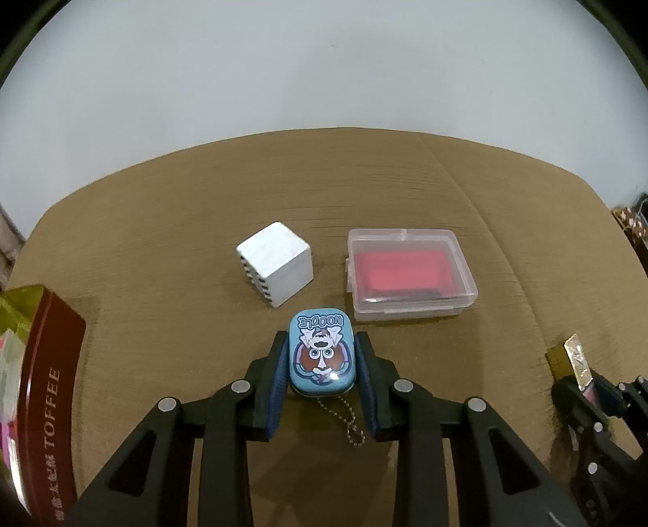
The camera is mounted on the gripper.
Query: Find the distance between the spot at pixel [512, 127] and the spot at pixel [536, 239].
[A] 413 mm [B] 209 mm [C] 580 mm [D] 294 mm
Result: D
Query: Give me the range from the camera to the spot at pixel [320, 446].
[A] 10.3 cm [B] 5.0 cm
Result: A
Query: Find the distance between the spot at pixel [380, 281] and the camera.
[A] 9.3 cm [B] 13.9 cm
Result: B
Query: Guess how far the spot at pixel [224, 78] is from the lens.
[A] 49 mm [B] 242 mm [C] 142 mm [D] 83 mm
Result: B
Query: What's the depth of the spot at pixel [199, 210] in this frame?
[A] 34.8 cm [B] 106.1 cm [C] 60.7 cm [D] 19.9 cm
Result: D
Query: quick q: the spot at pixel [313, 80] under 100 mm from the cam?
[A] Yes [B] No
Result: B
